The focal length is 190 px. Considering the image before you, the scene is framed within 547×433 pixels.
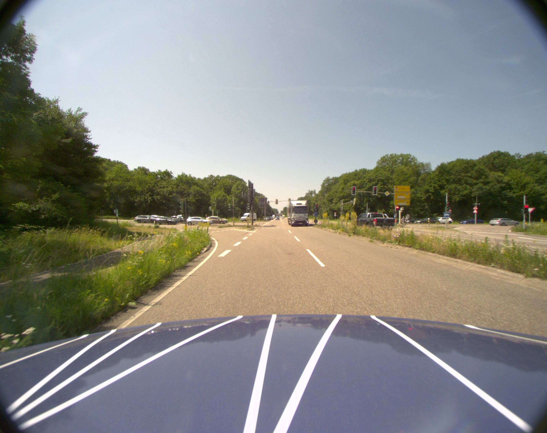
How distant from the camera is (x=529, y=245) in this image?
11.8 meters

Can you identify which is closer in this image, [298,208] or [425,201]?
[298,208]

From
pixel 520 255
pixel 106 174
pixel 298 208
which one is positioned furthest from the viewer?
pixel 298 208

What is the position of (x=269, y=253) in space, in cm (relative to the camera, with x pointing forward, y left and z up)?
(863, 24, -157)

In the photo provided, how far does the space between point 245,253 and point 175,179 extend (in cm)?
6662

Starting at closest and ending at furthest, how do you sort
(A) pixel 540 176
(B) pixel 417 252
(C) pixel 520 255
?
(C) pixel 520 255 → (B) pixel 417 252 → (A) pixel 540 176

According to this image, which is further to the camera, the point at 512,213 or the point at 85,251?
the point at 512,213

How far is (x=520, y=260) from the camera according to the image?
13.7ft

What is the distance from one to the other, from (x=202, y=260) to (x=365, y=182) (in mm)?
63017

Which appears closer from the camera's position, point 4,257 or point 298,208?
point 4,257

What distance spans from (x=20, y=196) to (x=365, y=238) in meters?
20.8

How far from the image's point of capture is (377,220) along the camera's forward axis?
15.5 m

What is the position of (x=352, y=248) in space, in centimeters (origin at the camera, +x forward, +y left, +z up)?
(917, -372, -142)

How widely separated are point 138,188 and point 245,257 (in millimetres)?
60130

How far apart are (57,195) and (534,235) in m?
40.0

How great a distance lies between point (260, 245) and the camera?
1109 centimetres

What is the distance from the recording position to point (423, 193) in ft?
197

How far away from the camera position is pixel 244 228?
2465 centimetres

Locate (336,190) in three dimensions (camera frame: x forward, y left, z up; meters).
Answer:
(76.33, -24.44, 11.04)

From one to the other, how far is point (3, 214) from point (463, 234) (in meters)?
34.4

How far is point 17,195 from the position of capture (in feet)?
37.4

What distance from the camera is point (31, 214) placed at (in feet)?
35.5

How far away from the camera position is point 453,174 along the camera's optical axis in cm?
5893
